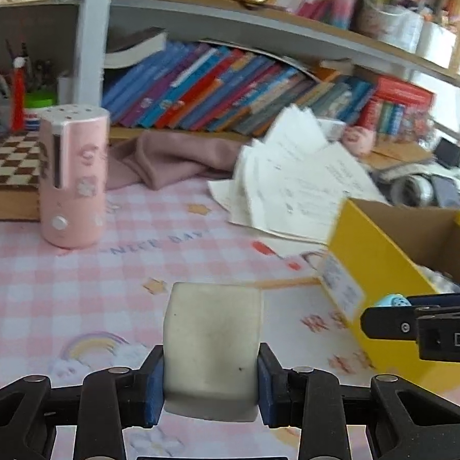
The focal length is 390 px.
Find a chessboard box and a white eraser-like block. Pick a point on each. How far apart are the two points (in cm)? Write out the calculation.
Chessboard box: at (1, 178), depth: about 48.5 cm
White eraser-like block: at (213, 348), depth: about 13.6 cm
Gap across the image: about 34.0 cm
Depth gap = 48.5 - 13.6 = 34.9 cm
Straight-line distance = sqrt(gap across the image^2 + depth gap^2) = sqrt(34.0^2 + 34.9^2) = 48.7 cm
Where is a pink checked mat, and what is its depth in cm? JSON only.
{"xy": [16, 286], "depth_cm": 38.7}
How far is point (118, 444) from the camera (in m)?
0.067
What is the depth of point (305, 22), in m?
0.650
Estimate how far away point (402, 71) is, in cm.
101.5
